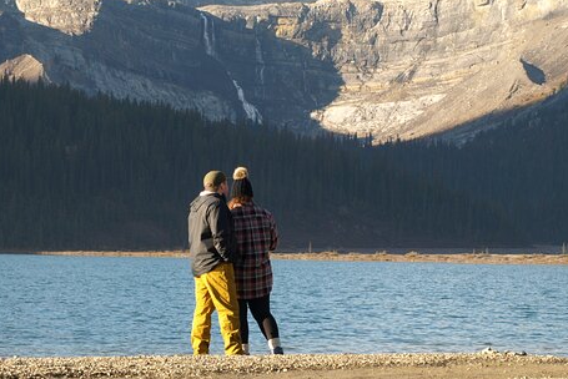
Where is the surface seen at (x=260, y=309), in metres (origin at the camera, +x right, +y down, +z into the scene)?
(-0.54, 2.75, 33.09)

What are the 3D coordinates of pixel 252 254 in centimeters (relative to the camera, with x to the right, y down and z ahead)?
(-70, 147, 3249)

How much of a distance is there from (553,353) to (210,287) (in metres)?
20.4

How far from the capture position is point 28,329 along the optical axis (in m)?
59.0

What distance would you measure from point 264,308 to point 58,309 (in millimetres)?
43386

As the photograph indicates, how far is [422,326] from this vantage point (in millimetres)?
63907

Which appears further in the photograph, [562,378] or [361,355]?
[361,355]

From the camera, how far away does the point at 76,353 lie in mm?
46555

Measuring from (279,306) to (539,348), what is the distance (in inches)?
1179

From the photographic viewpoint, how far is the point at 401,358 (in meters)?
35.9

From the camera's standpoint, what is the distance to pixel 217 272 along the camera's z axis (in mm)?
31743

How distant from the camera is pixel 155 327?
200ft

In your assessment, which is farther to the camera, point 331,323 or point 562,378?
point 331,323

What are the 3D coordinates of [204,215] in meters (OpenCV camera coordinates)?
(-1.73, 0.56, 31.45)

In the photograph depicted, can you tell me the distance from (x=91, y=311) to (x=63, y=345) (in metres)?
23.4

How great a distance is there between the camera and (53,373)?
29.1 m

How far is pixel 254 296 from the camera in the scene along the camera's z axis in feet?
107

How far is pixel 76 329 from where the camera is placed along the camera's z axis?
5883 centimetres

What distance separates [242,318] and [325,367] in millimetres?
2539

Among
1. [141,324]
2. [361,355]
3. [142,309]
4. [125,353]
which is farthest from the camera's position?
[142,309]

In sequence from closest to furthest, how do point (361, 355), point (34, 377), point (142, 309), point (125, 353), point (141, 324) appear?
1. point (34, 377)
2. point (361, 355)
3. point (125, 353)
4. point (141, 324)
5. point (142, 309)

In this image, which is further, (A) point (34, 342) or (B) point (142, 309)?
(B) point (142, 309)

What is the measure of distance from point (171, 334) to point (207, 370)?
88.8 feet
